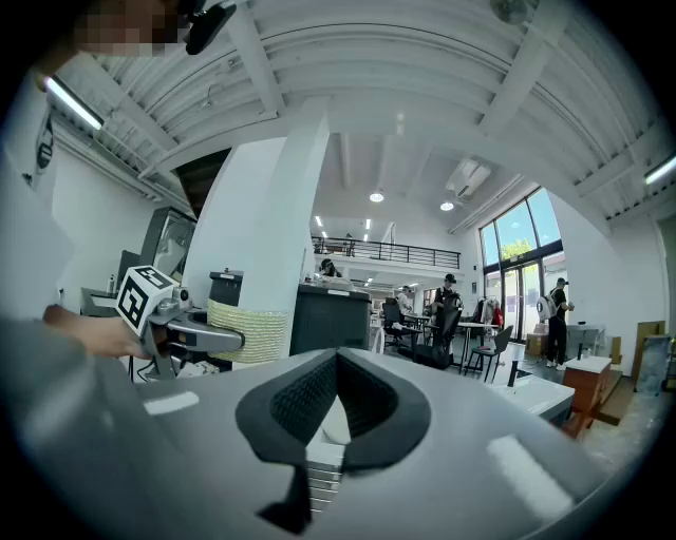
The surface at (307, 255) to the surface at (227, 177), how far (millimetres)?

2207 millimetres

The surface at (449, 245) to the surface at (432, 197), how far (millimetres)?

2138 millimetres

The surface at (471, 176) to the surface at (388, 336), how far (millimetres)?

5195 millimetres

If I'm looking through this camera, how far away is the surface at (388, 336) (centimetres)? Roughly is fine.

346 centimetres

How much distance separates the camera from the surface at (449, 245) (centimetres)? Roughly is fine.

596 centimetres

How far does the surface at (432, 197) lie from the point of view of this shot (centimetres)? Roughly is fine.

544 centimetres

